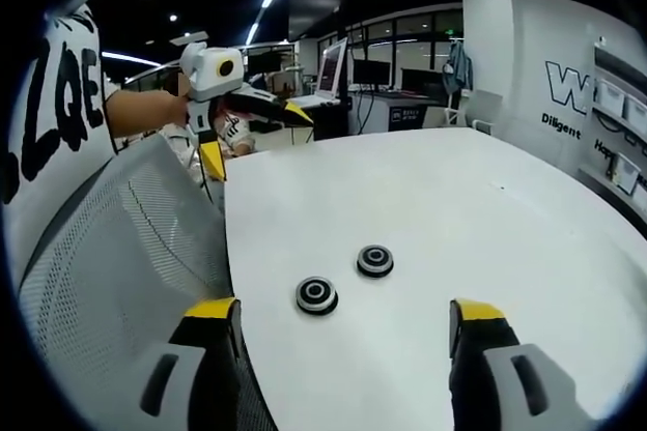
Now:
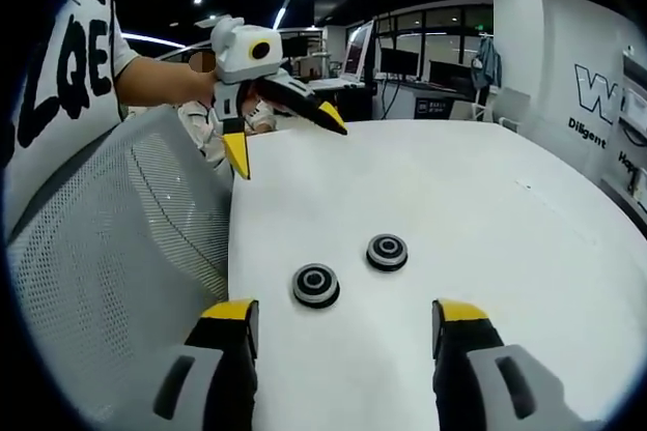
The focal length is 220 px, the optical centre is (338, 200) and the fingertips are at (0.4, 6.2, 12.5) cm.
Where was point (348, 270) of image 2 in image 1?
[342, 280]
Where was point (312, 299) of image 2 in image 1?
[315, 307]
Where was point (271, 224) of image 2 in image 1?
[263, 242]
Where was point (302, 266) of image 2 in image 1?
[303, 280]
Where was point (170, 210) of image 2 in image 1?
[166, 236]
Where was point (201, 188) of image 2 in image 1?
[192, 211]
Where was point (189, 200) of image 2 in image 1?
[182, 224]
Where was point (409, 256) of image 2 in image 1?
[394, 263]
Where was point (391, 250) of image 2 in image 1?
[378, 258]
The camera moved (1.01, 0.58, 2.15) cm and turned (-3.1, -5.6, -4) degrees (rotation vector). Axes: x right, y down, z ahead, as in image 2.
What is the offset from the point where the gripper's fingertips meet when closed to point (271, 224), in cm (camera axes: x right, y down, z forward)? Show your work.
In image 1: (263, 242)
Lens distortion: too large to triangulate
Depth ≈ 28.0 cm
Right of the camera ≈ -8.9 cm
Down from the camera ≈ 3.2 cm
Offset = (right, down, depth) - fingertips = (-8.9, 3.2, 28.0) - (0.4, 6.2, 12.5) = (-9.3, -3.0, 15.5) cm
Between the fingers? no
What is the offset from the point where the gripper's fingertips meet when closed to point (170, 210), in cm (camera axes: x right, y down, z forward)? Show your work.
In image 1: (166, 236)
Lens distortion: noticeable, but triangulation still works here
With the camera's turn undone = (166, 236) rotated by (3.1, 5.6, 4) degrees = (198, 211)
Parallax in x = 198 - 170 = 28 px
Pixels from centre = 198 - 338 = -140 px
Depth = (focal length × move right - pixels from centre × move ahead) / parallax = (220 × 1.01 - (-140) × 2.15) / 28 = (222.2 - (-301)) / 28 = 523.2 / 28 = 18.7 cm
Right of the camera ≈ -18.1 cm
Down from the camera ≈ 1.2 cm
Offset = (right, down, depth) - fingertips = (-18.1, 1.2, 18.7) - (0.4, 6.2, 12.5) = (-18.5, -5.0, 6.2) cm
Between the fingers? no
